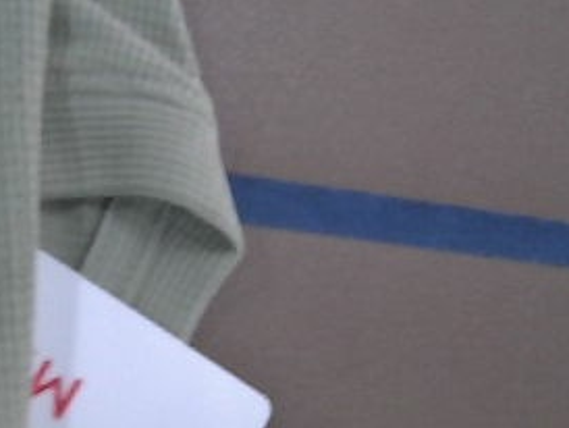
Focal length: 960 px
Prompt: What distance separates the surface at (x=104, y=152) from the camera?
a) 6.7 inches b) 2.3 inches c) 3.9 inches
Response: a) 6.7 inches

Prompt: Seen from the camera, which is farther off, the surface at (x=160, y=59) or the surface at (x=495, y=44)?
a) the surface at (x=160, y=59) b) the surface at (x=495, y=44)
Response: b) the surface at (x=495, y=44)

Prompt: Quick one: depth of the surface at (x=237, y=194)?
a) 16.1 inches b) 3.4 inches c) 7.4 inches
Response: c) 7.4 inches

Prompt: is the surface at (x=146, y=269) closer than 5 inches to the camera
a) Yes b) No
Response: b) No

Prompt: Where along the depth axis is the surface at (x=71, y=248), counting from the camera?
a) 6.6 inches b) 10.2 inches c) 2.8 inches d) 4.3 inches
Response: a) 6.6 inches

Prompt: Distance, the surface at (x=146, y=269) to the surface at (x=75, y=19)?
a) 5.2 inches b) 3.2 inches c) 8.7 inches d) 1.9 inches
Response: d) 1.9 inches

